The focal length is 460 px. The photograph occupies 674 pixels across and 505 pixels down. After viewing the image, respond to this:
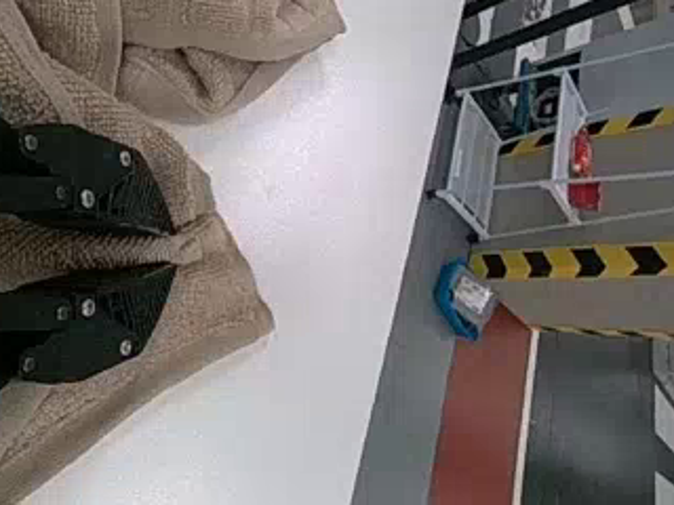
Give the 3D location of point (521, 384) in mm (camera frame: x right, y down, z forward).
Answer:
(1008, 722, 2538)

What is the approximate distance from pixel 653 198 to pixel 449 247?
77.1 centimetres

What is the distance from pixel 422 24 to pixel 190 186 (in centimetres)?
28.5

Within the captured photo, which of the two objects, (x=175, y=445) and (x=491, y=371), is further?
(x=491, y=371)

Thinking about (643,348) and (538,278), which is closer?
(538,278)

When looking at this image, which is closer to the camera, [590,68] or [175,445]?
[175,445]

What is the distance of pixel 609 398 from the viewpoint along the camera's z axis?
3.852m

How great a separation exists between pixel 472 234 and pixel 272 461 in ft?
6.629

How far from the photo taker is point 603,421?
3666mm

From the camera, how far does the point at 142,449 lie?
0.196m

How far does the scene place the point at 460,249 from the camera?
6.866 feet

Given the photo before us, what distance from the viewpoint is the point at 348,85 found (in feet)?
1.029

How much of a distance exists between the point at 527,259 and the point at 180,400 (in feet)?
6.427

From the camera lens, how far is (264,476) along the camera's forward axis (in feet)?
0.784

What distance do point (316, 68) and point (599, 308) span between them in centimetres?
220.2

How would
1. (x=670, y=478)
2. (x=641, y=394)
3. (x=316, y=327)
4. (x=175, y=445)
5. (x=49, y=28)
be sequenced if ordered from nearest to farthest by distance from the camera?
1. (x=49, y=28)
2. (x=175, y=445)
3. (x=316, y=327)
4. (x=641, y=394)
5. (x=670, y=478)

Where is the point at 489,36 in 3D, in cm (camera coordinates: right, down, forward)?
(76.8, -109.0, 231.6)

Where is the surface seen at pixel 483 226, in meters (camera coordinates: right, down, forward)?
(0.658, -0.119, 2.087)

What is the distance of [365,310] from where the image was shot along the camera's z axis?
0.305 metres

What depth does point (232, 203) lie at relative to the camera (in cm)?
23.8

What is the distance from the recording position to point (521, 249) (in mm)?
1978

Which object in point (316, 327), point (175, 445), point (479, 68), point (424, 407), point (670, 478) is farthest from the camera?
point (670, 478)

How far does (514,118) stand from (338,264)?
7.584ft
